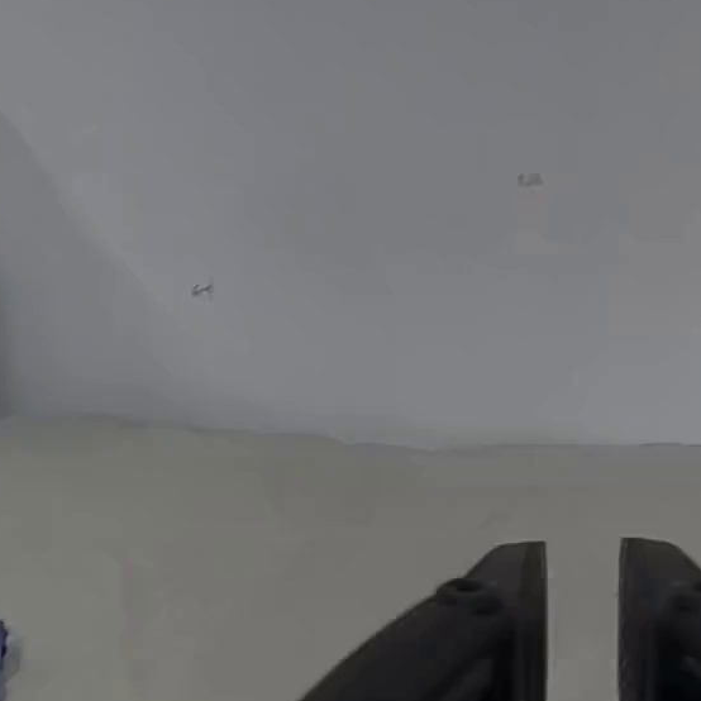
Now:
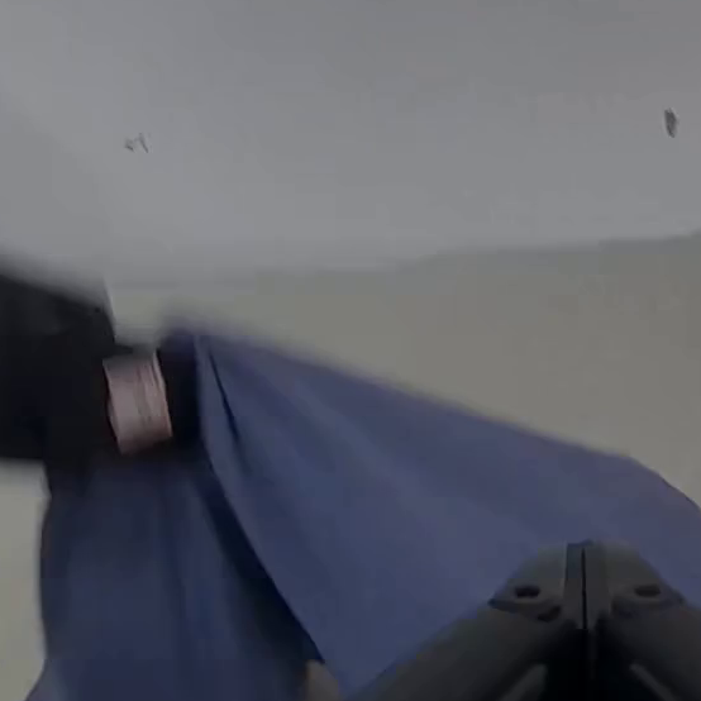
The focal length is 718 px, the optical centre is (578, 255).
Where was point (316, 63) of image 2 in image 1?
[391, 243]
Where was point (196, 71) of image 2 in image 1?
[274, 232]
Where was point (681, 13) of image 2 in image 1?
out of view
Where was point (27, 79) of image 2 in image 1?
[105, 205]
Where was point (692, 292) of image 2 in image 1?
out of view
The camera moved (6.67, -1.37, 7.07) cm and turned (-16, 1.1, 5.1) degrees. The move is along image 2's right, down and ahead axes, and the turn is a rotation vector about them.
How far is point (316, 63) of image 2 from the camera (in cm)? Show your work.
Same point in image 1: (391, 243)
Lens distortion: too large to triangulate
Depth: about 115.2 cm
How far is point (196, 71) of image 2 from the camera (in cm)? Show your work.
Same point in image 1: (274, 232)
Lens distortion: too large to triangulate
Depth: about 114.1 cm
